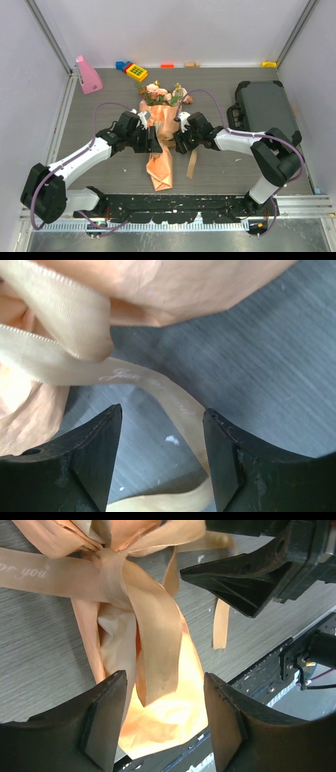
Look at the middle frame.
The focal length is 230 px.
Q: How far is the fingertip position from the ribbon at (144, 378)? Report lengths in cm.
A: 2.5
